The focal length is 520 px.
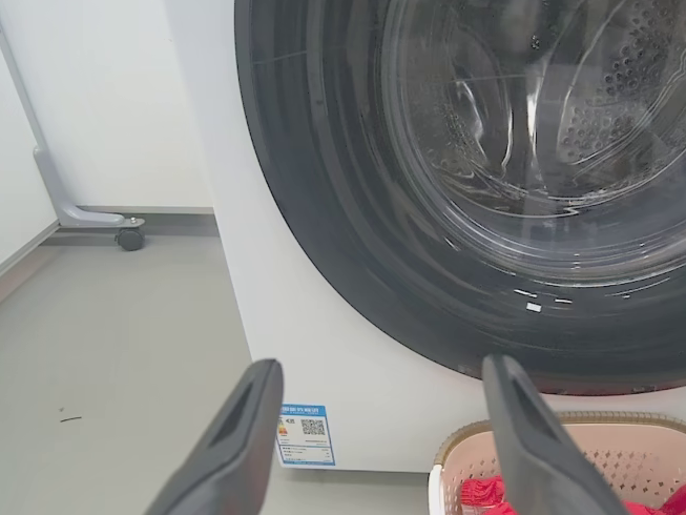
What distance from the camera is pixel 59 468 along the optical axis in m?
0.616

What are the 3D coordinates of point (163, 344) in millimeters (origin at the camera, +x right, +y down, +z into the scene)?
(-274, 136, 805)

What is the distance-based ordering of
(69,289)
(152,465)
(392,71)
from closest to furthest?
(392,71)
(152,465)
(69,289)

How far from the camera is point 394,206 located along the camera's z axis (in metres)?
0.390

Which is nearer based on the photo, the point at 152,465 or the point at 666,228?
the point at 666,228

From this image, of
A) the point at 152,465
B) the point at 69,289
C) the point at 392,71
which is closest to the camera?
the point at 392,71

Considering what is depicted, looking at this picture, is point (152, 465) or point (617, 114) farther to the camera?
point (152, 465)

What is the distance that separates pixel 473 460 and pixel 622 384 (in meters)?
0.154

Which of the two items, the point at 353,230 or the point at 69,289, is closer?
the point at 353,230

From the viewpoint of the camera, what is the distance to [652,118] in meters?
0.368

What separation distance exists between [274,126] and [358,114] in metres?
0.060

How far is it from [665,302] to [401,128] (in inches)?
9.05

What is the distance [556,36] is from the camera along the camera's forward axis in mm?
354

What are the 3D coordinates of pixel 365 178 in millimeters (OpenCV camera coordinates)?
(17, -57, 379)

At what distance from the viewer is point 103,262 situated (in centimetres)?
103.5

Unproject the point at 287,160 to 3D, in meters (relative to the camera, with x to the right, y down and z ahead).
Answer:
(-0.037, -0.065, 0.357)

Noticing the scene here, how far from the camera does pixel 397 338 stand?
0.420 m

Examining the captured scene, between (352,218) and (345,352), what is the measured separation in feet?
0.472

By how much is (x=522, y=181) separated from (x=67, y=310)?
79.9 cm

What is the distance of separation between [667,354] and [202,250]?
862 millimetres

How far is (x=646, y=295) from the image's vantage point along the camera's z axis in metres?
0.363

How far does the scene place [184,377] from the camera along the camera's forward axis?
2.406 ft

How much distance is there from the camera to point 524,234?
411mm
